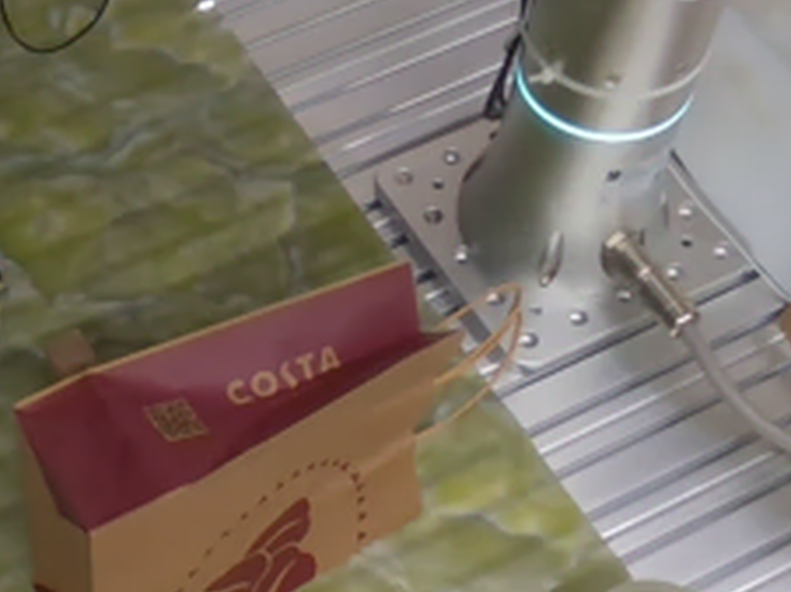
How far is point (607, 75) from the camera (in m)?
1.068
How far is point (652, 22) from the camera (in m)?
1.024
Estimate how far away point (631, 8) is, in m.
1.017
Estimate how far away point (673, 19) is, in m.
1.024
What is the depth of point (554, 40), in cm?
107.5
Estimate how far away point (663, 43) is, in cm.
104.1
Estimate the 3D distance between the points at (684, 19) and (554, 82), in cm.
10.1
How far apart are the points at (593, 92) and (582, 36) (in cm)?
4.5
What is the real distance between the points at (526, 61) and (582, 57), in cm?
6.5
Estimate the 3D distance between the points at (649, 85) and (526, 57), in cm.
9.2
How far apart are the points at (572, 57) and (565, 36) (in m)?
0.015
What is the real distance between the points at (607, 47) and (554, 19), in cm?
4.2
